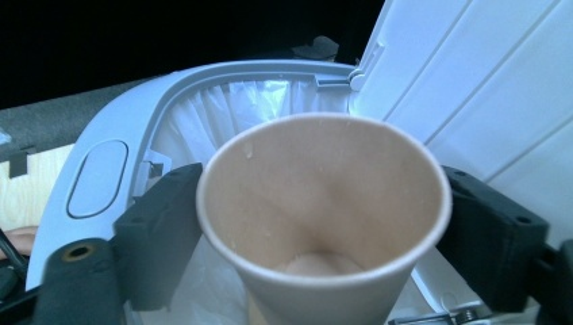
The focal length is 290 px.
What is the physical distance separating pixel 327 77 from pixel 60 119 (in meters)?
1.574

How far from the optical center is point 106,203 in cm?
12.0

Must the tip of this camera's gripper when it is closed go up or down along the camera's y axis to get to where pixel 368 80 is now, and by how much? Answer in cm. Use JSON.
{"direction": "up", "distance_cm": 6.0}

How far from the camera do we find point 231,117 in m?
0.205

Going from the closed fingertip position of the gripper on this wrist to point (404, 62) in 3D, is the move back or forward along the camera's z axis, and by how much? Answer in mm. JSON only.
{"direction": "forward", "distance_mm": 53}

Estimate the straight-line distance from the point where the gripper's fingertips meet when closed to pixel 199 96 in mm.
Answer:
111

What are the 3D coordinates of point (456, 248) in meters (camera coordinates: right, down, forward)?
(0.047, 0.024, 0.080)

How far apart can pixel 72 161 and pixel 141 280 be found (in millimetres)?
103

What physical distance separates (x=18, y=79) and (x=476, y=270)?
1542 mm

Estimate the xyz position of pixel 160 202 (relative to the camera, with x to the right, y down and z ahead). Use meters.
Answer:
(-0.032, 0.010, 0.074)

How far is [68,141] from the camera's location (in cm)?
127.2

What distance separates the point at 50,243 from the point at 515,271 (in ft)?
0.489

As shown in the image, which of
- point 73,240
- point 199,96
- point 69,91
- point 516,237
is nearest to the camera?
point 516,237

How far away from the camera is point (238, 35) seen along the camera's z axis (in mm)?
1353

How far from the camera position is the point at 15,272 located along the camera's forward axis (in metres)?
0.228

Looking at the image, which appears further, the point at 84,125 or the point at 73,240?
the point at 84,125

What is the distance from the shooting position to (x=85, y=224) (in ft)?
0.378

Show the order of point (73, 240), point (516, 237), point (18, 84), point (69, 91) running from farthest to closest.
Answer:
1. point (69, 91)
2. point (18, 84)
3. point (73, 240)
4. point (516, 237)

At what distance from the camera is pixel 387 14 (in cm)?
17.6

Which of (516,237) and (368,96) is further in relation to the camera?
(368,96)

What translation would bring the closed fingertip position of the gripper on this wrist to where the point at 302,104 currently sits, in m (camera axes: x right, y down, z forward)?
(0.003, -0.047, 0.097)

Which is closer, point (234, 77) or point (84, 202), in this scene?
point (84, 202)

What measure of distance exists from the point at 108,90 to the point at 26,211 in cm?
132.2

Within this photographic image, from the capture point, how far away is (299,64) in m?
0.198

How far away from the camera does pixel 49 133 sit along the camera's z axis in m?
1.292

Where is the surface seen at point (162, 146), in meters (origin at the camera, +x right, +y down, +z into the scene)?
(-0.071, -0.009, 0.168)

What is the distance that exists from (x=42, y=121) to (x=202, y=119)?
61.42 inches
